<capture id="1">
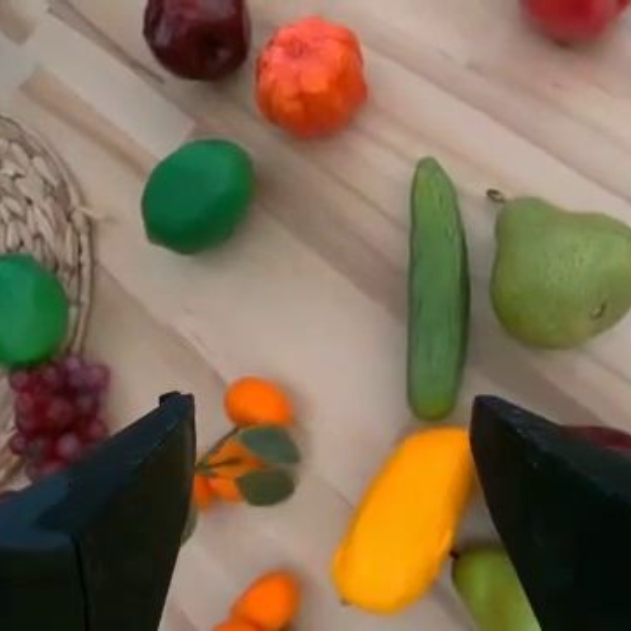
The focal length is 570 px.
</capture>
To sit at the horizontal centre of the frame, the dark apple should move right.
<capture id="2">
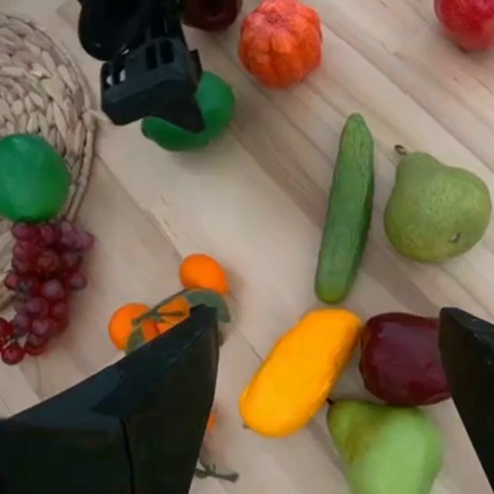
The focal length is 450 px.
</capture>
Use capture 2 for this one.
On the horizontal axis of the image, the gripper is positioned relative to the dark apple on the left.
